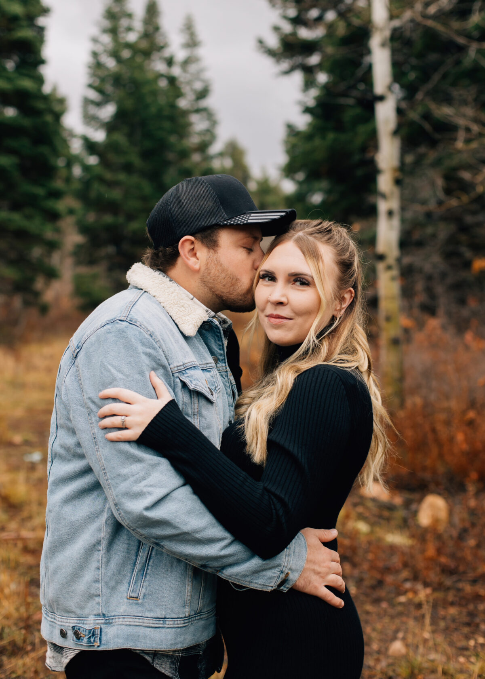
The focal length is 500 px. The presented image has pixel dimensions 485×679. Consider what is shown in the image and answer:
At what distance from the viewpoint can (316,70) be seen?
9.27m

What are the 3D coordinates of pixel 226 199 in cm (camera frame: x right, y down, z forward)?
(-7, -60, 215)

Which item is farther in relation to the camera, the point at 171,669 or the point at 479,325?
the point at 479,325

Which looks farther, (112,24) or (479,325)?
(112,24)

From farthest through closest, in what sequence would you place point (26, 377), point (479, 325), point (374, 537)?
point (26, 377) → point (479, 325) → point (374, 537)

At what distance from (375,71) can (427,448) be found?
5079mm

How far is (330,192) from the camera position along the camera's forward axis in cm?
1212

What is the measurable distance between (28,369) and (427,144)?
1094cm

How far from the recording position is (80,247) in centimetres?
2041

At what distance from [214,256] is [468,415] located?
482cm

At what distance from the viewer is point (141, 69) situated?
20609 millimetres

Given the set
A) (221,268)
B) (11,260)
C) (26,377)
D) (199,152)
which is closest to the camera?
(221,268)

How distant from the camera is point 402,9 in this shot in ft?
22.5

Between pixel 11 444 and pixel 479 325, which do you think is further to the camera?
pixel 479 325

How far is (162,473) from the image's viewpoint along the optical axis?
157 cm

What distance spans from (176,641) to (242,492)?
582 mm

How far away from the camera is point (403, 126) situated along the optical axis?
32.9 feet

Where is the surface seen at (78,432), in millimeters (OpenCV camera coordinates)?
(-541, 305, 1644)

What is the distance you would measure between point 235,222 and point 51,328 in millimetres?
17773

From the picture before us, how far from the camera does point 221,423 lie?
6.61 ft

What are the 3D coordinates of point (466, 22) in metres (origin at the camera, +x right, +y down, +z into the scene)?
(3.08, -4.37, 6.87)

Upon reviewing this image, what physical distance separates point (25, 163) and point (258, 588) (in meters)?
16.0

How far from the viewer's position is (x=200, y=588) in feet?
5.85
